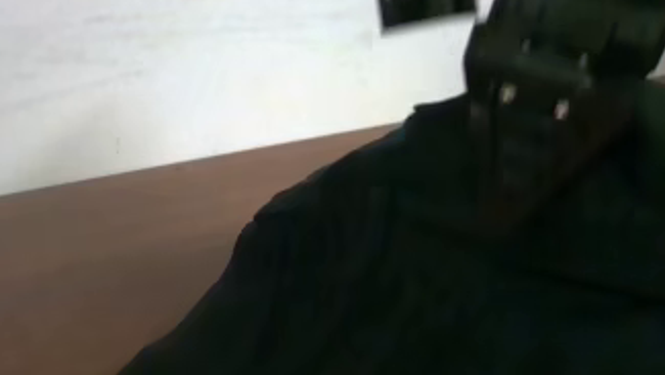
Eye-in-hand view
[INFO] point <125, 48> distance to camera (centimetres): 58.0
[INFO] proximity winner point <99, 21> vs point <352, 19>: point <99, 21>
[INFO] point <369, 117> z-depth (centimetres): 73.8
